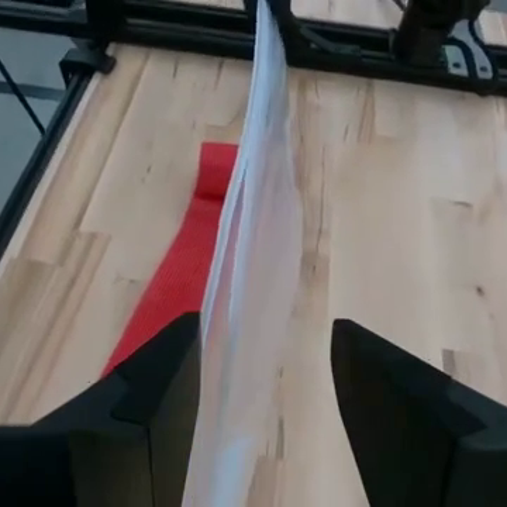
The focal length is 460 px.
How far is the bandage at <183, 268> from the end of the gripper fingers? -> 0.272 m.
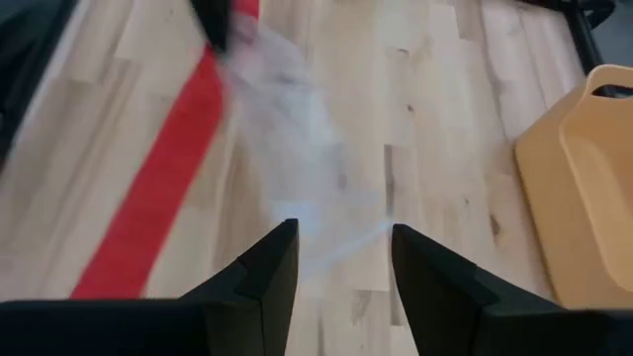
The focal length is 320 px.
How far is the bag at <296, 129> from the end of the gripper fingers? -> 0.263 m.
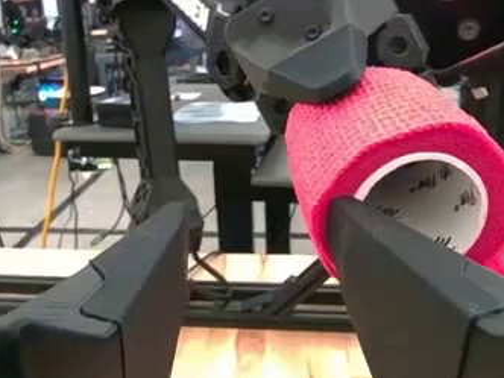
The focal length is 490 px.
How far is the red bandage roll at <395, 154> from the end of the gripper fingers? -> 0.032 m.
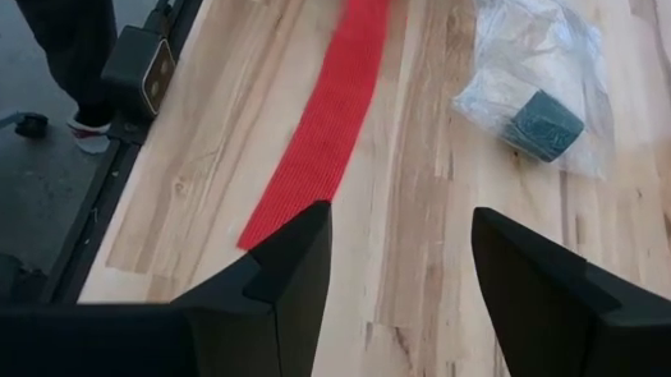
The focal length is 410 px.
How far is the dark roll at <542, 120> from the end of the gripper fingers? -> 0.293 m.
